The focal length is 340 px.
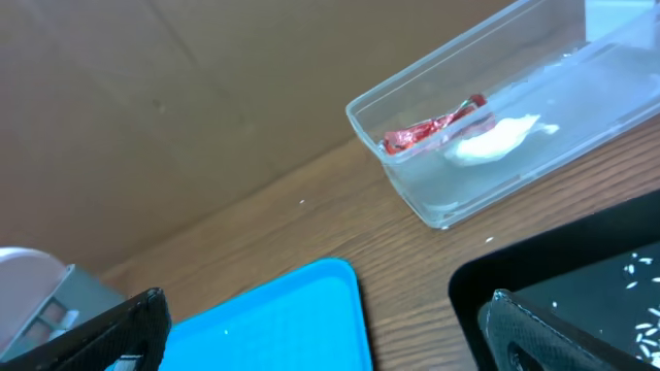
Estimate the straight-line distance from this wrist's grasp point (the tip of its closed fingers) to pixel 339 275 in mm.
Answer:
271

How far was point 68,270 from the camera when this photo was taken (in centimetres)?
54.1

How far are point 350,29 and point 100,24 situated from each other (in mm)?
366

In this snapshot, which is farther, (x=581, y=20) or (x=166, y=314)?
(x=581, y=20)

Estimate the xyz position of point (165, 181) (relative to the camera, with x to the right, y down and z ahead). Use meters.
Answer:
(-0.309, -0.004, 0.636)

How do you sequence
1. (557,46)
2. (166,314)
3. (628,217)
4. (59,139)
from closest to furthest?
1. (166,314)
2. (628,217)
3. (557,46)
4. (59,139)

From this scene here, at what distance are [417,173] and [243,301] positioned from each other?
0.833 ft

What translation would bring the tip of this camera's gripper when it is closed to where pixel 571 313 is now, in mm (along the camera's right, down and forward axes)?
(167, 54, 131)

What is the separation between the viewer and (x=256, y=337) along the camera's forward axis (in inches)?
14.11

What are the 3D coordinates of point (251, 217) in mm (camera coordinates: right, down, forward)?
(-133, 59, 582)

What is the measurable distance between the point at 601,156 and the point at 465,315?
206 mm

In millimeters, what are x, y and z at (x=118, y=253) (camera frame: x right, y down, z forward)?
(-457, 151, 724)

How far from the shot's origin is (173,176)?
630 millimetres

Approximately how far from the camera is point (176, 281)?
0.55 meters

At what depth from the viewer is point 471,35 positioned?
16.94 inches

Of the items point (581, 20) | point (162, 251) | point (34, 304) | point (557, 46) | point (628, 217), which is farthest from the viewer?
point (162, 251)

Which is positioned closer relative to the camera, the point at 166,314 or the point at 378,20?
the point at 166,314

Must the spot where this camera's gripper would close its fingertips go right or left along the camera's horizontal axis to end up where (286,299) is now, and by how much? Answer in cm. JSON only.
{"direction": "left", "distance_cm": 4.7}

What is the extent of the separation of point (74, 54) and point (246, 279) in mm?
427

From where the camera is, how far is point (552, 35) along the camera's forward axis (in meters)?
0.44

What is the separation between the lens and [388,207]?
1.362 feet

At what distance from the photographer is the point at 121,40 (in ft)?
1.62

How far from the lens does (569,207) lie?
288 millimetres

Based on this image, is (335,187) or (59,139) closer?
(335,187)

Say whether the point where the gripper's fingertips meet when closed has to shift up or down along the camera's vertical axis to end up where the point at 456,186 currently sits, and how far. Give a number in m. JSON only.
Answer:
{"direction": "up", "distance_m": 0.033}

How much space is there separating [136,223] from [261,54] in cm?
43.5

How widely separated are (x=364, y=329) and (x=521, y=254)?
0.14 m
